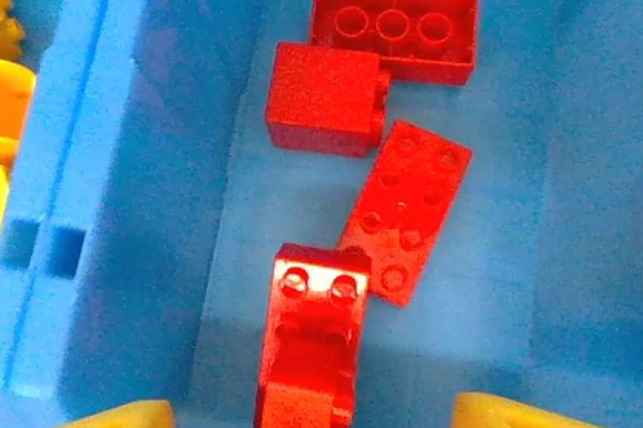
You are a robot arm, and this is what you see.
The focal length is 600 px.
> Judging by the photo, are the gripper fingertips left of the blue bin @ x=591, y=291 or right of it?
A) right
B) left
B
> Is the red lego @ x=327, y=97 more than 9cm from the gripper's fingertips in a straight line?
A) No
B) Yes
B
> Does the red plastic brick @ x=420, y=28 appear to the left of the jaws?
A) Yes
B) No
B
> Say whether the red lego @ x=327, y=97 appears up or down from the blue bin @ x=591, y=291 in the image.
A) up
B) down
A
